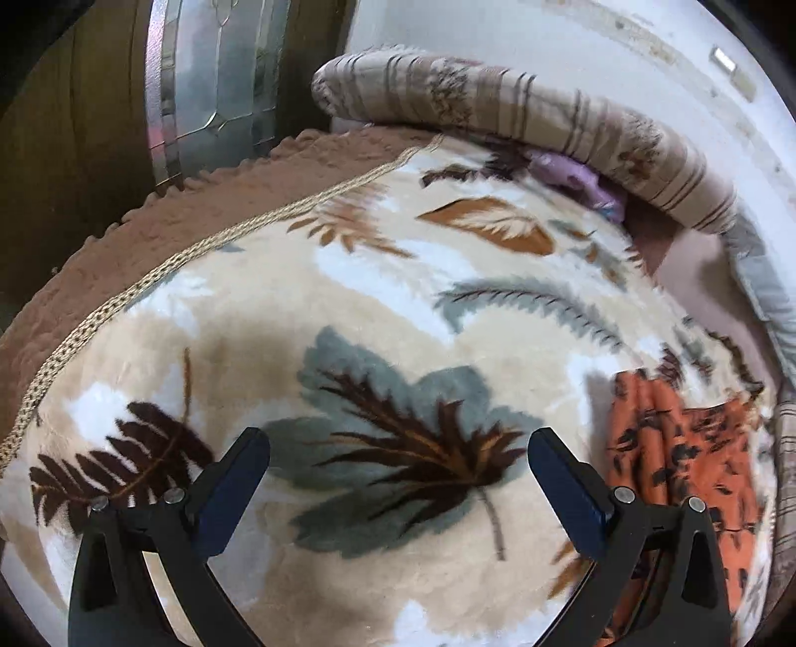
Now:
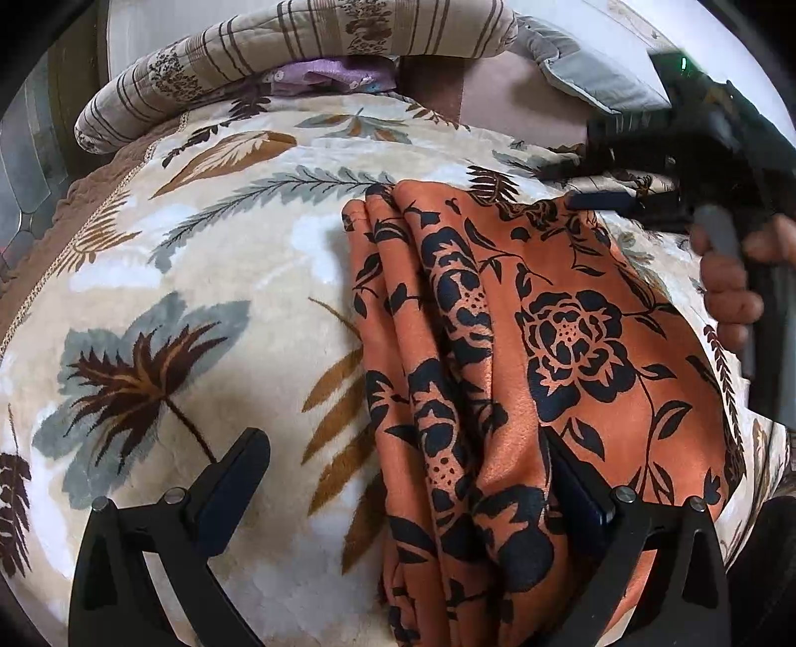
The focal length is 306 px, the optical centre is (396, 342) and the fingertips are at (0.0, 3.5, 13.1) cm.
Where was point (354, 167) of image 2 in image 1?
[600, 309]
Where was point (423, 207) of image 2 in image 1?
[675, 418]
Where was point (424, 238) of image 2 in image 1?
[674, 441]
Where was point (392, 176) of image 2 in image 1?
[621, 332]
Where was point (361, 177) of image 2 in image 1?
[602, 321]
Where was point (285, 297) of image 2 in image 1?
[565, 429]
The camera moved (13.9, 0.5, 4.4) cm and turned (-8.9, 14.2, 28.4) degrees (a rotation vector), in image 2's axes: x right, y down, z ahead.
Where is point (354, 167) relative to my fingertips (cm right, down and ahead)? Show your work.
Match in image 1: (600, 309)
Lens distortion: too large to triangulate
Depth by eye ≈ 26.5 cm
Right of the camera ≈ -4.1 cm
Down from the camera ≈ -17.3 cm
From the fingertips = (right, down, depth) − fingertips = (-4.1, -17.3, 26.5) − (0.0, 3.5, 13.1) = (-4.1, -20.8, 13.4) cm
Between the fingers? no
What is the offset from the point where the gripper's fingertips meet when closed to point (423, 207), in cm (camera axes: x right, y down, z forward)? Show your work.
Match in image 1: (675, 418)
Lens distortion: too large to triangulate
Depth by eye ≈ 14.5 cm
Right of the camera ≈ 1.3 cm
Down from the camera ≈ -6.9 cm
From the fingertips = (right, down, depth) − fingertips = (1.3, -6.9, 14.5) − (0.0, 3.5, 13.1) = (1.3, -10.4, 1.4) cm
Between the fingers? no
